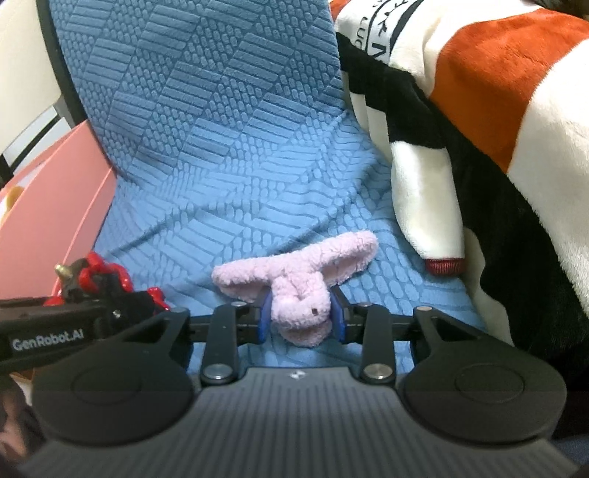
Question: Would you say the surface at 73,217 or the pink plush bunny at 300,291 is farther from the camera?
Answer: That would be the surface at 73,217.

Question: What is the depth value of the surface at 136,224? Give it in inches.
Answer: 11.0 inches.

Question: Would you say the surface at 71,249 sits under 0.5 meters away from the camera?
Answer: yes

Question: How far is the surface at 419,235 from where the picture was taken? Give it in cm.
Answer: About 16.6 centimeters from the camera.

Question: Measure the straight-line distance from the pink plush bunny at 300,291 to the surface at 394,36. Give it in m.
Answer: Approximately 0.239 meters.

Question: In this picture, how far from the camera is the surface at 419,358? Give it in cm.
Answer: Around 7.4 centimeters.

